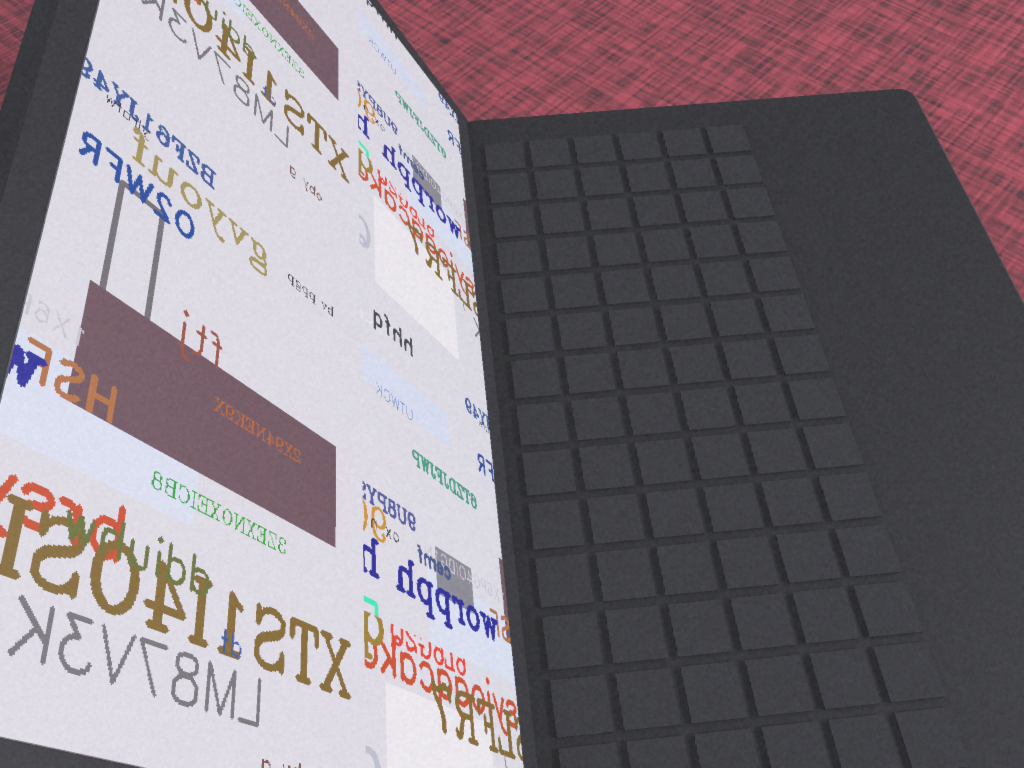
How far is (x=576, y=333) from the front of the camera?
346 millimetres

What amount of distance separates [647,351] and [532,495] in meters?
0.07

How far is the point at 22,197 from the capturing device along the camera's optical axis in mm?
164

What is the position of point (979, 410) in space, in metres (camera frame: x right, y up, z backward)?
(0.160, -0.009, -0.326)

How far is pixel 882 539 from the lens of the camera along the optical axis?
298mm

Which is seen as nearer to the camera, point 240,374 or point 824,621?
point 240,374

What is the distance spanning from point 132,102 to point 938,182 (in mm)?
316

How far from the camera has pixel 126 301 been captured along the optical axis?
178mm

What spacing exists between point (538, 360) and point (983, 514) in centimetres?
15.3

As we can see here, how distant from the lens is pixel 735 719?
0.880 ft

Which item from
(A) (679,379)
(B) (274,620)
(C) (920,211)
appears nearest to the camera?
(B) (274,620)

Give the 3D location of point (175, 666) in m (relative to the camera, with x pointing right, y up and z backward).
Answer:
(-0.056, -0.047, -0.158)

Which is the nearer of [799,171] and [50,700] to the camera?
[50,700]

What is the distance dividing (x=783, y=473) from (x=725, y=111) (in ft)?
0.59

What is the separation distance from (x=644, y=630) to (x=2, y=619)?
7.48 inches

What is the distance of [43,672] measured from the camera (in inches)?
5.33

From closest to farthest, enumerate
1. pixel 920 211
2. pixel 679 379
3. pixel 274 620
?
pixel 274 620, pixel 679 379, pixel 920 211

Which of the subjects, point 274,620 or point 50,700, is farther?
point 274,620

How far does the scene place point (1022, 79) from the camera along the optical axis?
444mm

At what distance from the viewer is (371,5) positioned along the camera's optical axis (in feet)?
1.17

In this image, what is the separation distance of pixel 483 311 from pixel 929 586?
0.569 ft

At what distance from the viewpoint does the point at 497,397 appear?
33.1 cm

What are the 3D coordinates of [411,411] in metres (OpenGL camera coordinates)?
(-0.028, -0.008, -0.268)
